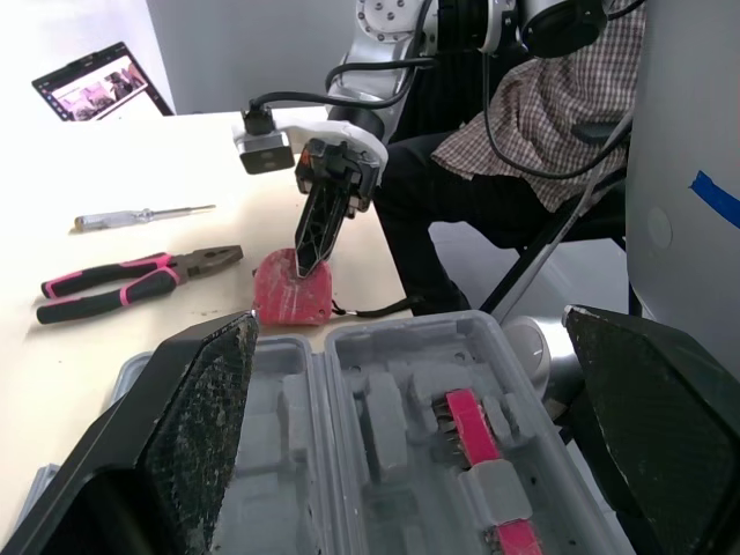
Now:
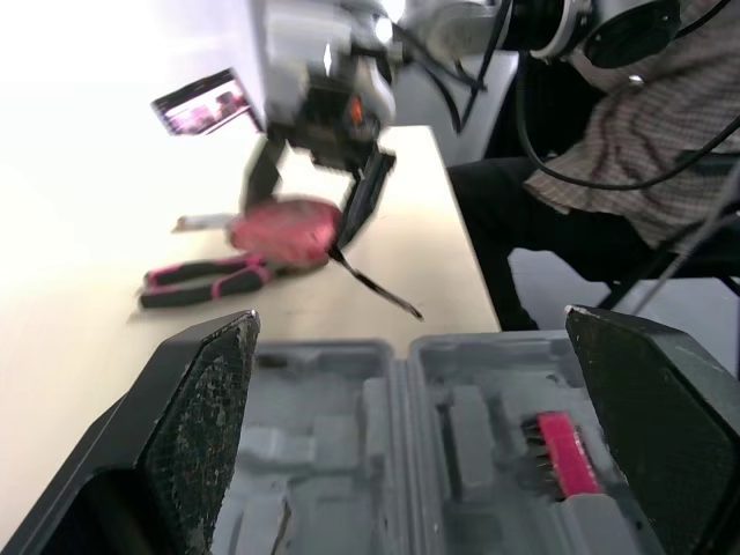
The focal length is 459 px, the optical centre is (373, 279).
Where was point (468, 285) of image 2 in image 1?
[381, 271]
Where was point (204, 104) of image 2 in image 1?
[95, 83]
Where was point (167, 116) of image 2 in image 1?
[53, 97]
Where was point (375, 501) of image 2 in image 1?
[299, 493]
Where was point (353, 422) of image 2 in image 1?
[274, 420]
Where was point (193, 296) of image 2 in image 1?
[98, 304]
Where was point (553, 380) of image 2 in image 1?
[460, 358]
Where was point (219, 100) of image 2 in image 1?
[111, 78]
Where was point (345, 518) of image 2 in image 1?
[272, 514]
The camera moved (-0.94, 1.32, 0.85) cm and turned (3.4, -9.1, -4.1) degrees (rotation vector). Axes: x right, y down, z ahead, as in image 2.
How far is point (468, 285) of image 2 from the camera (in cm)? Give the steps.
Match in image 1: (381, 271)
Lens distortion: small
Without the rotation = (381, 271) rotated by (-3.4, 9.1, 4.1) degrees = (454, 302)
Shift in y = 302 - 285 = 17 px
Pixels from centre = 302 - 279 = 23 px
Depth = (focal length · move down - pixels from centre · move ahead) / shift = (459 · 1.32 - 23 · 0.85) / 17 = (605.88 - 19.55) / 17 = 586.33 / 17 = 34.5 cm
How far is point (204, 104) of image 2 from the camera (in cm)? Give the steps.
Match in image 1: (95, 83)
Lens distortion: small
Without the rotation = (95, 83) rotated by (-3.4, 9.1, 4.1) degrees = (203, 113)
Shift in y = 113 - 104 = 9 px, too small to triangulate
Depth by eye ≈ 90.6 cm
